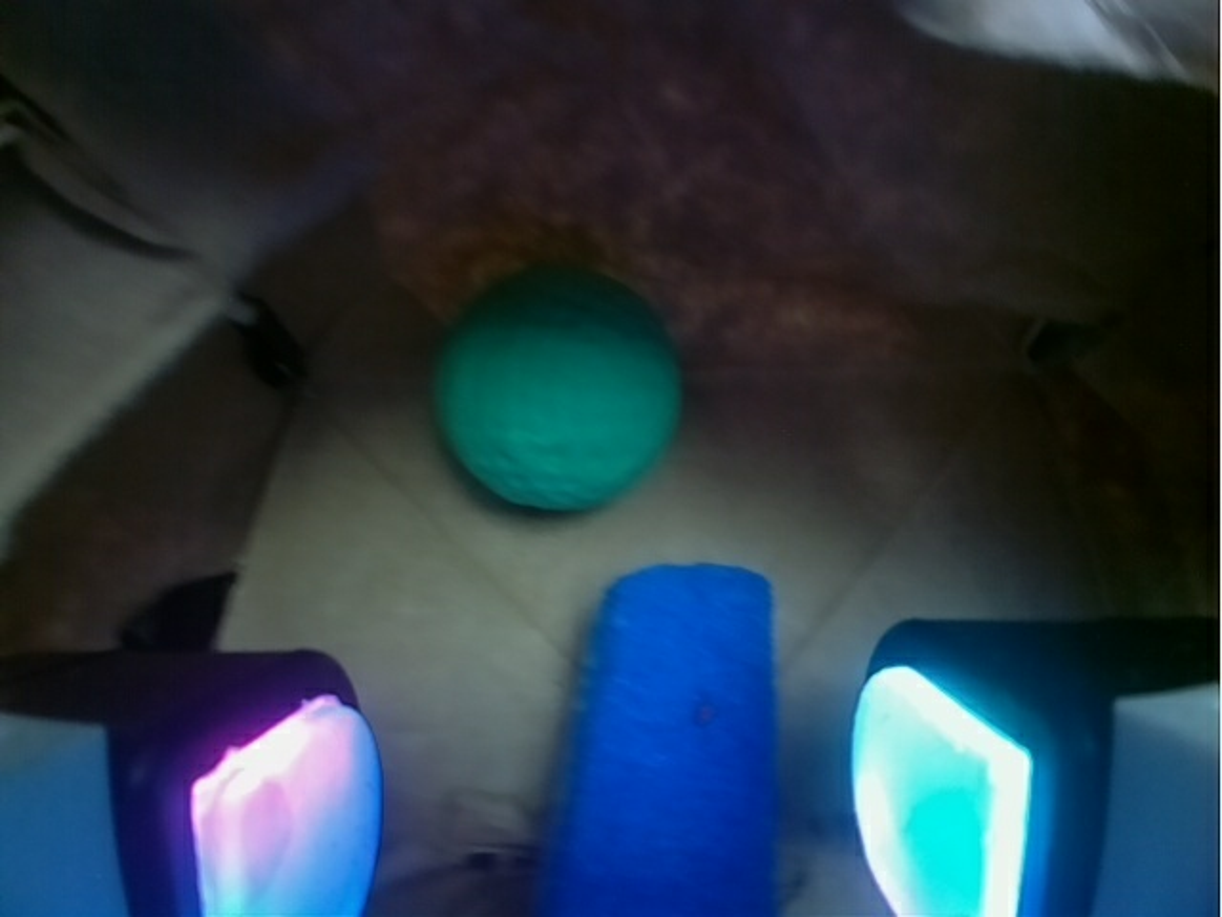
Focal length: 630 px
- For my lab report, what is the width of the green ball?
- Edge to edge, the green ball spans 3.9 cm.
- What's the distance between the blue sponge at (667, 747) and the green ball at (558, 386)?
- The real-world distance between the blue sponge and the green ball is approximately 5.0 cm.
